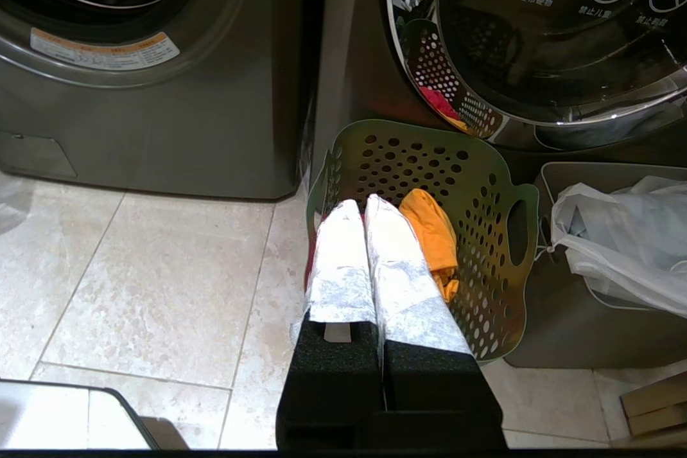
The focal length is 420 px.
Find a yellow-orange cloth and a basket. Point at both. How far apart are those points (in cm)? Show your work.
Yellow-orange cloth: at (429, 232), depth ≈ 73.4 cm
Basket: at (481, 189), depth ≈ 69.9 cm
Offset across the image ≈ 10.7 cm
Depth offset = 73.4 - 69.9 = 3.5 cm
Distance = √(offset across the image² + depth offset²) = √(10.7² + 3.5²) = 11.3 cm
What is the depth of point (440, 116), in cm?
65.4
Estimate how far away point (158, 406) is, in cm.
69.9
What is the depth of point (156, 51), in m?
0.658
